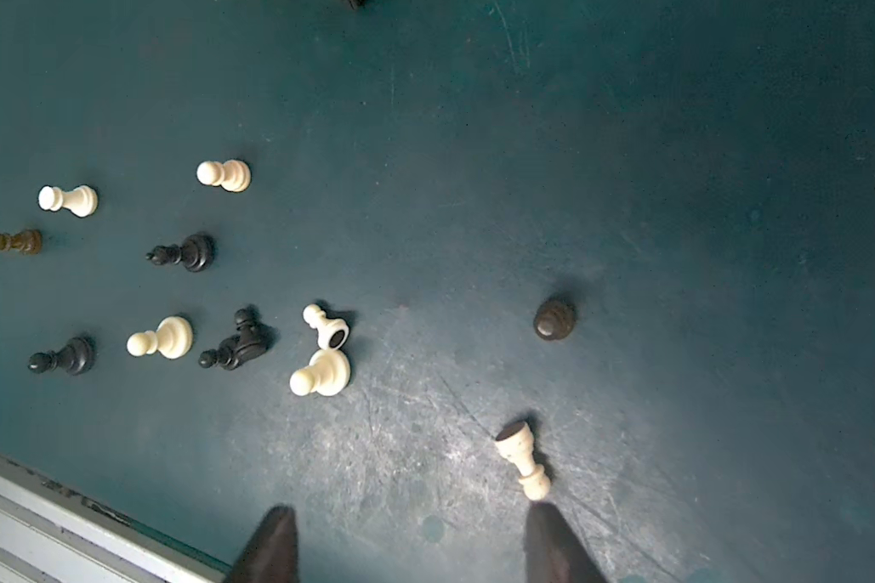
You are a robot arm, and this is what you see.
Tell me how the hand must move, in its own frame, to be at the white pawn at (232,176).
It's 8.8 cm left, 3.0 cm down and 22.2 cm forward in the gripper's frame.
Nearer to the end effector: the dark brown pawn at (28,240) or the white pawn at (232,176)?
The nearer one: the white pawn.
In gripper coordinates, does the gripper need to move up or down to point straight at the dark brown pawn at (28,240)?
You'd move down.
